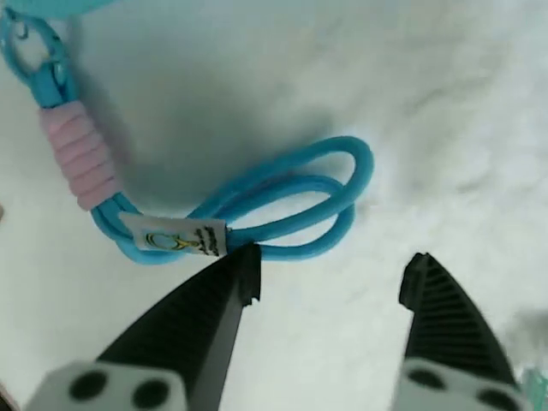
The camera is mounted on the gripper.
the pink wrap width estimate - 0.7 inches.
longest side of the pink wrap - 1.3 inches.
the pink wrap observed depth - 5.1 inches.
